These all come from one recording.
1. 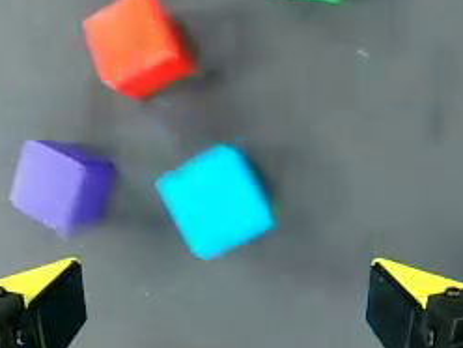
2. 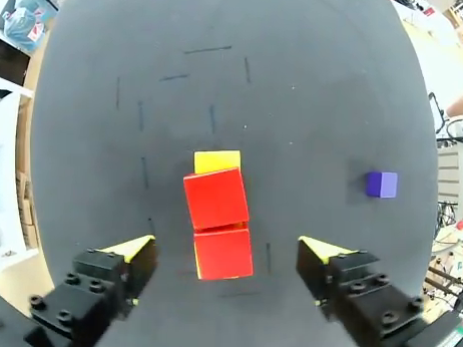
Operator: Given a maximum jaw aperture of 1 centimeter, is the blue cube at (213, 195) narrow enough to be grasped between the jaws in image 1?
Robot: no
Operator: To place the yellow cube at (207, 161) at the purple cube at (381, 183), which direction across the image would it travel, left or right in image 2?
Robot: right
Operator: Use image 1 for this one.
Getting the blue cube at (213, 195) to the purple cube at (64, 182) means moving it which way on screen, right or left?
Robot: left
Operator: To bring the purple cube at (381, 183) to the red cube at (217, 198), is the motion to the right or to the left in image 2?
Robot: left
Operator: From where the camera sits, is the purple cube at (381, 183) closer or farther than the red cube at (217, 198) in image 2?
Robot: farther
